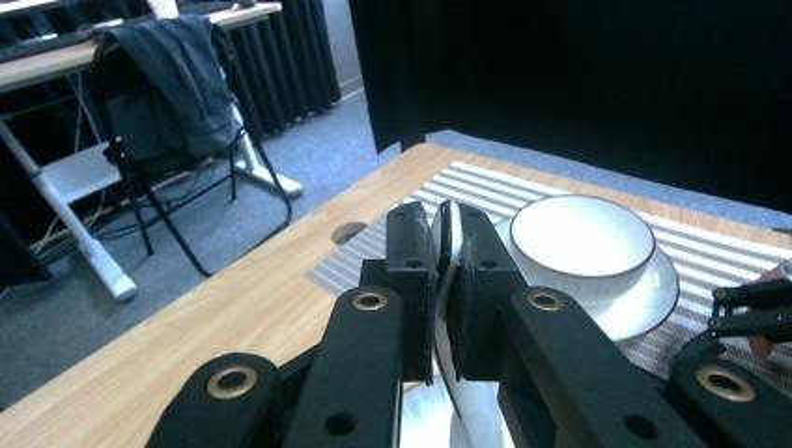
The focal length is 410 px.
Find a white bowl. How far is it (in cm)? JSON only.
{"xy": [583, 241], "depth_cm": 38.6}
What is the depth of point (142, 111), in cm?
112.2
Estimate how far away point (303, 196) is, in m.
1.76
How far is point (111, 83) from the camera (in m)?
1.05
